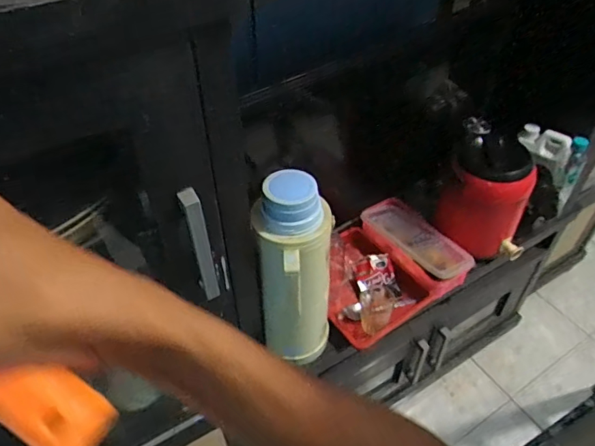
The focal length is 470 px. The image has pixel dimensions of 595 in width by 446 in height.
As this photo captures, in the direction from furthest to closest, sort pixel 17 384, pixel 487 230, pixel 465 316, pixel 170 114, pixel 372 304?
1. pixel 465 316
2. pixel 487 230
3. pixel 372 304
4. pixel 170 114
5. pixel 17 384

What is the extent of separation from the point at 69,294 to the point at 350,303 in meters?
0.865

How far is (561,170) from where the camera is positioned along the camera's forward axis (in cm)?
116.7

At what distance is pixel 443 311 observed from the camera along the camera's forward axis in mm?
1321

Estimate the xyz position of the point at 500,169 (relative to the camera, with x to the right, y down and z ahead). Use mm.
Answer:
(455, -120, 1059)

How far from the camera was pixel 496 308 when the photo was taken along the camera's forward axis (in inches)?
56.53

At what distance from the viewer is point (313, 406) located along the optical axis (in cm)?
22.2

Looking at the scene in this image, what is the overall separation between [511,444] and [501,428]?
4.9cm

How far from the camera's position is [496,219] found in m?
1.045

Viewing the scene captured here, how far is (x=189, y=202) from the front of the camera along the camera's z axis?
1.810 feet

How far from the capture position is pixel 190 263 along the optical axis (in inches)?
23.57

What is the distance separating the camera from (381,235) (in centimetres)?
105.3

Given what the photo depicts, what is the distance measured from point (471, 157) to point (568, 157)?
0.301m

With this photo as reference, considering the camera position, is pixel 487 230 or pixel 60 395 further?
pixel 487 230

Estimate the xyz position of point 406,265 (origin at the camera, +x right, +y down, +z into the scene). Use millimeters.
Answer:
(234, 92, 1015)

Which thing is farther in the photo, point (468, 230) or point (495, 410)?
point (495, 410)

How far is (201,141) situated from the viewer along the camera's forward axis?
20.92 inches

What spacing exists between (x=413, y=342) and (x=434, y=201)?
367 mm

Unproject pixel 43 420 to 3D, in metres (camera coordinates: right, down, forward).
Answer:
(-0.095, 0.074, 0.177)

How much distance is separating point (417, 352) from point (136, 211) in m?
0.932

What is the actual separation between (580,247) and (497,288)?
2.459 ft

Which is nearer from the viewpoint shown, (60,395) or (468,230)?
(60,395)

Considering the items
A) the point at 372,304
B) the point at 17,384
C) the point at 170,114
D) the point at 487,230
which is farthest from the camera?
the point at 487,230
